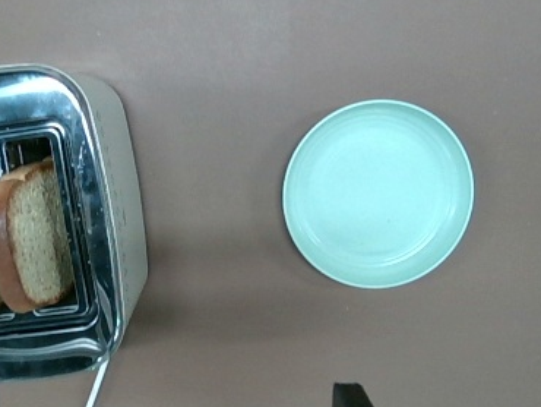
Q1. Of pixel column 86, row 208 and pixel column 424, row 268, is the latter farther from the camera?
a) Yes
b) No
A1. a)

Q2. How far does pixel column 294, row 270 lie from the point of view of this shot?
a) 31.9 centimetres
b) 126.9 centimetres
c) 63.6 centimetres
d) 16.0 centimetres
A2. c)

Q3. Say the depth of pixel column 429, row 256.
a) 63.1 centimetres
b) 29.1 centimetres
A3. a)

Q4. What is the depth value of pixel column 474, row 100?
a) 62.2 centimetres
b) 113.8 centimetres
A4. a)

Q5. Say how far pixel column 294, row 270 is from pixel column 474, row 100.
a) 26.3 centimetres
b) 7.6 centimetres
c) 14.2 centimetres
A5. a)

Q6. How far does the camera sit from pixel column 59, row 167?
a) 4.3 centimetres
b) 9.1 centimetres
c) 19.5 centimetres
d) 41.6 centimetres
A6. d)

